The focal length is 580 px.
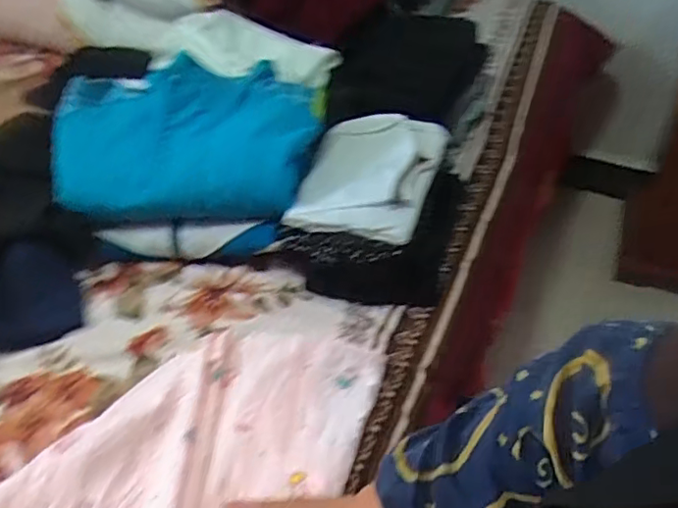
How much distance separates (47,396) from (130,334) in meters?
0.098

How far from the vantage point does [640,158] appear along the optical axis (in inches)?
62.04

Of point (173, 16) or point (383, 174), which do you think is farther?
point (173, 16)

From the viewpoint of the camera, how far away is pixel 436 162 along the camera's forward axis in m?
0.676

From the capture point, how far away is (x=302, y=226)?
619 millimetres

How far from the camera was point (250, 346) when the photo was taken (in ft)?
1.964

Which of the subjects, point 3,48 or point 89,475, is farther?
point 3,48

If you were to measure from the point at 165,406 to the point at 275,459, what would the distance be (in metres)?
0.118

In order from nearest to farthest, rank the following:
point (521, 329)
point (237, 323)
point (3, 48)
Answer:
1. point (237, 323)
2. point (3, 48)
3. point (521, 329)

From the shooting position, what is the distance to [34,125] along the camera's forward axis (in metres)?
0.737

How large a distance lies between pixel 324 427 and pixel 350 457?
3.8 centimetres

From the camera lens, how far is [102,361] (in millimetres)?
614

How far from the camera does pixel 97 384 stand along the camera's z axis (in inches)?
23.31

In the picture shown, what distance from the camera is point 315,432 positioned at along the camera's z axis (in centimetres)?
53.6

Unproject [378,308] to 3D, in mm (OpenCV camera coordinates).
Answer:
(44, 61, 648)

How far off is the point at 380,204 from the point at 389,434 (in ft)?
0.768

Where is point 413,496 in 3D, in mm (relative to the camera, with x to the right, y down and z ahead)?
(51, 167, 397)

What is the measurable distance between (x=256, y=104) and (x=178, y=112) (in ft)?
0.309

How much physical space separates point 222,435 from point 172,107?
1.249 feet

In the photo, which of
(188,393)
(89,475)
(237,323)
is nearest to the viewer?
(89,475)

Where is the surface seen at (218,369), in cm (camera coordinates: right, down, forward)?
(-12.0, 11.5, 57.9)

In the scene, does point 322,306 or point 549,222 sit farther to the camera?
point 549,222

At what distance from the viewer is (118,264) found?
0.707 meters
